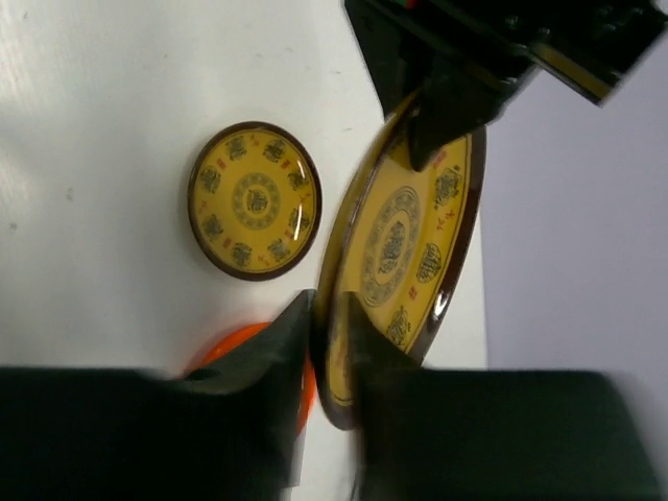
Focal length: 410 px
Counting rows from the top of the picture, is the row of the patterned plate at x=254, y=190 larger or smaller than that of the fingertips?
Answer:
Smaller.
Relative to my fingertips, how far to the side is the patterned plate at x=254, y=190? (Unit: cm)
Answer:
Left: 8.2 centimeters.
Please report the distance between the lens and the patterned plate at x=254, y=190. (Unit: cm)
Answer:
Approx. 39.7 centimeters.
